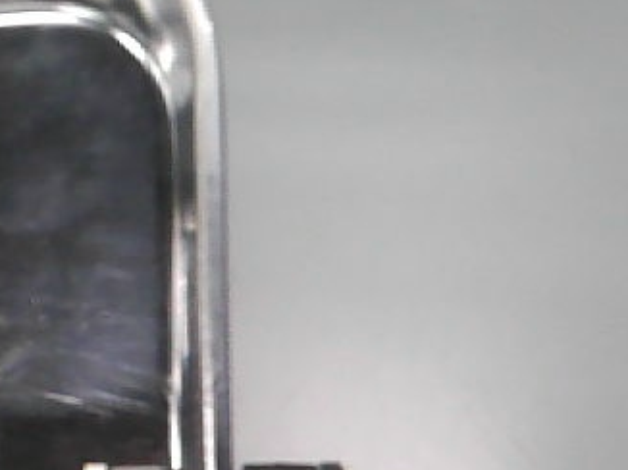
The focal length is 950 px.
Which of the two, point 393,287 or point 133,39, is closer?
point 133,39

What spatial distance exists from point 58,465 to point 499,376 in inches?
43.44

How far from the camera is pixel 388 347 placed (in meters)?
1.229

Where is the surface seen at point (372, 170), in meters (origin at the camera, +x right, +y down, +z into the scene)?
(0.077, -0.086, 1.301)

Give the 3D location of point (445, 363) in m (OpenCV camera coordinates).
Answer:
(0.163, 0.161, 1.213)

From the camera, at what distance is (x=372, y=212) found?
50.66 inches

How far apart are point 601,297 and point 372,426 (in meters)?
0.323

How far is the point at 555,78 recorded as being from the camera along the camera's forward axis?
1.318 m

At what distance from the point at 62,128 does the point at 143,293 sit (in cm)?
3.1

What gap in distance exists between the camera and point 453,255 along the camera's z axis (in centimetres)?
126.0

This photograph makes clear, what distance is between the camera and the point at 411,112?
1245mm

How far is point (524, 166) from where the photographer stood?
4.231ft

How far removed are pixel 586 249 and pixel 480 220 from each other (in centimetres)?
13.2

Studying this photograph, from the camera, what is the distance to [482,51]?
1.150 meters

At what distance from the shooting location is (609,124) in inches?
50.81

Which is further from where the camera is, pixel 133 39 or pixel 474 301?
pixel 474 301

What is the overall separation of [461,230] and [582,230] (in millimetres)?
147

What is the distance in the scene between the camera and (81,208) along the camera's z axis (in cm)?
15.2

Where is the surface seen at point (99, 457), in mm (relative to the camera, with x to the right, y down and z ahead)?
(-35, 36, 150)

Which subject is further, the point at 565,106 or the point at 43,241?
the point at 565,106
